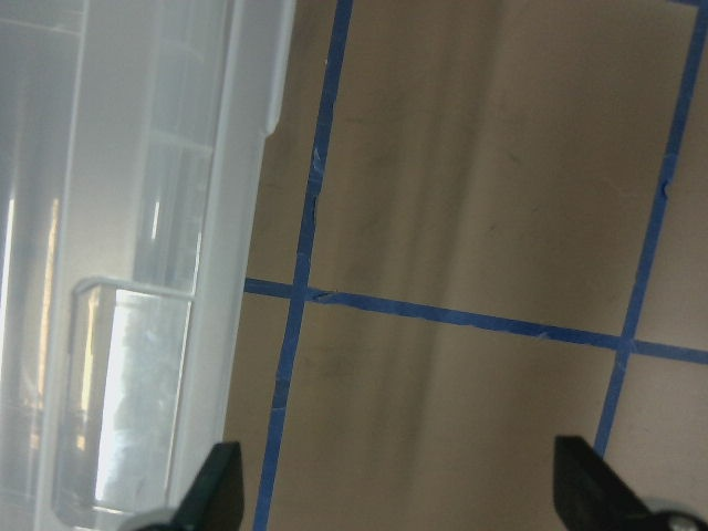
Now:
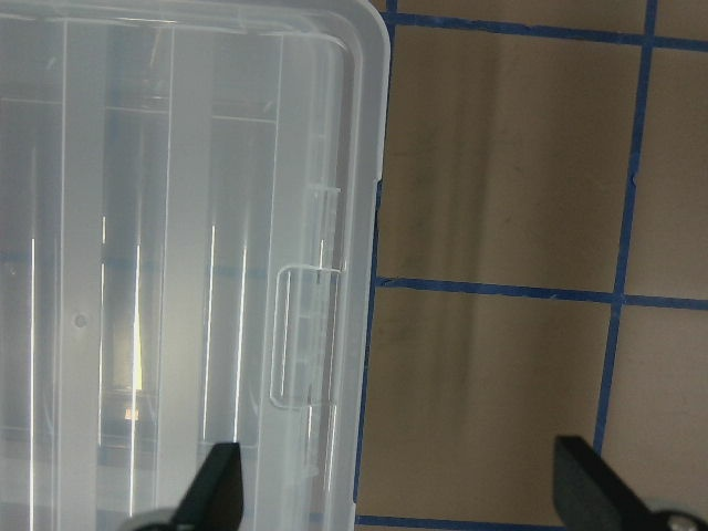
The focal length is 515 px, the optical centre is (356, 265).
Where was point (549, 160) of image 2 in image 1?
[557, 151]
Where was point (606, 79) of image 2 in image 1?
[646, 47]
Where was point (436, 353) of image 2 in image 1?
[380, 396]
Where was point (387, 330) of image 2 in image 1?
[316, 360]
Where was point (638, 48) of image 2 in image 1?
[694, 10]
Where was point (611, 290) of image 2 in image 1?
[618, 333]
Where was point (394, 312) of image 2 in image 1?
[328, 337]
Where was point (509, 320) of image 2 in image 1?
[481, 361]
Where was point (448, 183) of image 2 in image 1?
[418, 167]
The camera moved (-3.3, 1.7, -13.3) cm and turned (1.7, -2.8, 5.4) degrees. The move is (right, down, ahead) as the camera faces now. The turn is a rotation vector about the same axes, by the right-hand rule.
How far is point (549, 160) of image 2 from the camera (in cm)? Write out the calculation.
Match in image 1: (557, 151)
Lens distortion: small
Without the rotation = (557, 151) rotated by (-1.7, 2.8, -5.4) degrees = (574, 145)
Parallax in x = 574 - 549 = 25 px
Pixels from centre = 574 - 356 = 218 px
Depth = (focal length * move right - pixels from centre * move ahead) / parallax = (515 * (-3.3) - 218 * (-13.3)) / 25 = (-1699.5 - (-2899.4)) / 25 = 1199.9 / 25 = 48.0 cm
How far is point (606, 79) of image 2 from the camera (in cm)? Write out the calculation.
Match in image 1: (646, 47)
Lens distortion: small
Without the rotation = (646, 47) rotated by (-1.7, 2.8, -5.4) degrees = (654, 31)
Parallax in x = 654 - 606 = 48 px
Pixels from centre = 654 - 356 = 298 px
Depth = (focal length * move right - pixels from centre * move ahead) / parallax = (515 * (-3.3) - 298 * (-13.3)) / 48 = (-1699.5 - (-3963.4)) / 48 = 2263.9 / 48 = 47.2 cm
